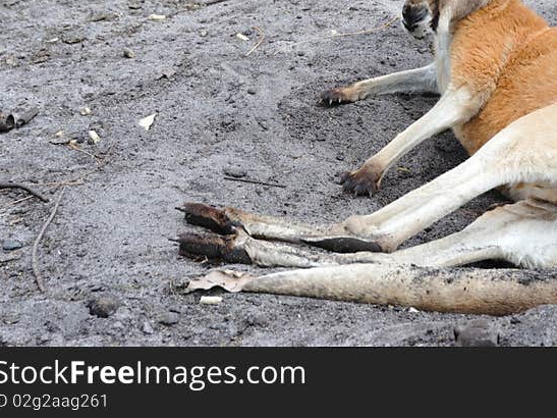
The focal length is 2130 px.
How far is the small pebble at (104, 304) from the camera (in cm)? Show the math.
Opposite edges: (86, 305), (119, 305)
True size ≈ 10.0 cm
Apparent size = 119 - 86 = 33 px
Depth = focal length * true size / apparent size = 2130 * 10.0 / 33 = 645.5 cm
